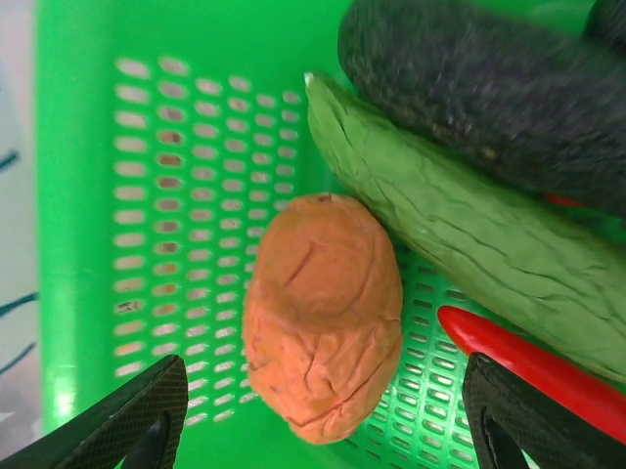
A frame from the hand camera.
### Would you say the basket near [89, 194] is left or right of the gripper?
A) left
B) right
A) left

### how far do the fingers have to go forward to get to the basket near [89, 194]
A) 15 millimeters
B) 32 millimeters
B) 32 millimeters

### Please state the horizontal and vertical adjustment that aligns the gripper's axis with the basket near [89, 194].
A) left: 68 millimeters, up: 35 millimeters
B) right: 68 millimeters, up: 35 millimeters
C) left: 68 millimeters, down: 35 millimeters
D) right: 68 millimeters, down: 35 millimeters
A) left: 68 millimeters, up: 35 millimeters

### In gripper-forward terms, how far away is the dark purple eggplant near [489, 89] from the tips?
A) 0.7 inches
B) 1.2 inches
B) 1.2 inches

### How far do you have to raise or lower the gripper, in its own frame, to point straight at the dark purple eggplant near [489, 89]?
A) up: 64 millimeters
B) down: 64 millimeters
A) up: 64 millimeters

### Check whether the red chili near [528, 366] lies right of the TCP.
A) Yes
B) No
A) Yes

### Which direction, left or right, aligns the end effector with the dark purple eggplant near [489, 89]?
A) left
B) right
B) right

